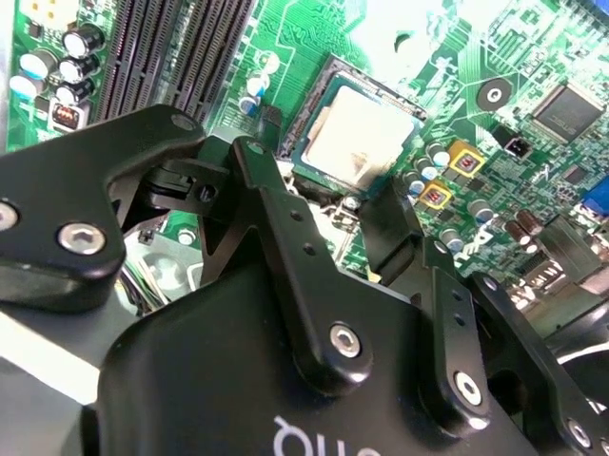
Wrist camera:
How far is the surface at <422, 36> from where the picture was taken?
Its depth is about 12.5 centimetres.
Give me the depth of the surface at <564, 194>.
Approximately 16.3 centimetres.
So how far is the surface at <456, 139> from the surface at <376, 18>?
5.6 centimetres
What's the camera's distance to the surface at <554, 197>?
Somewhere near 16.4 centimetres.
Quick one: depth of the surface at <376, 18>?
Around 12.2 centimetres.
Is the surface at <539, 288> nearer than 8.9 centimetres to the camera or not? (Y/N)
N
